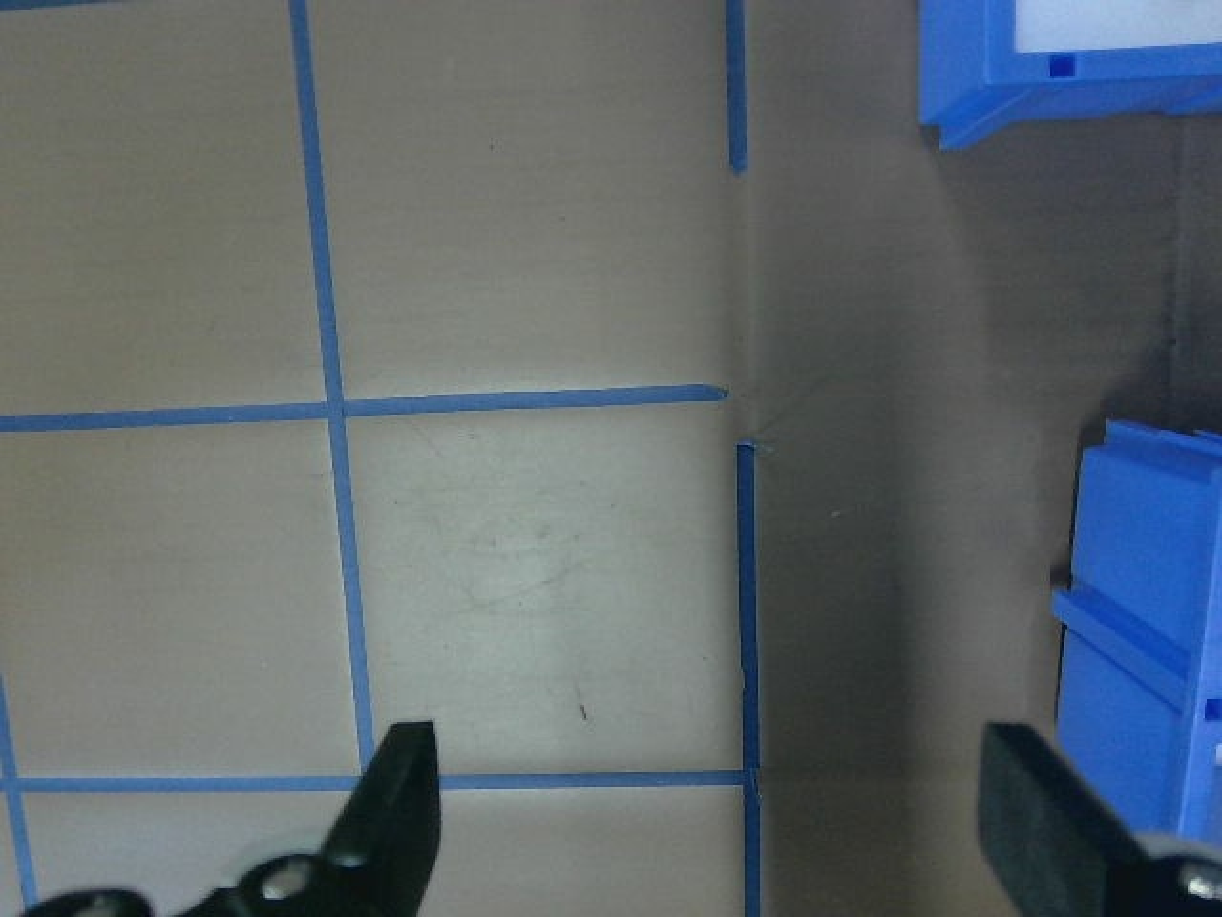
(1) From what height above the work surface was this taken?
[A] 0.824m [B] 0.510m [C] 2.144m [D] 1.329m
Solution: B
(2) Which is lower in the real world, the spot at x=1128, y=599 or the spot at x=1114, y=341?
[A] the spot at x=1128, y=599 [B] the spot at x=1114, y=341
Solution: B
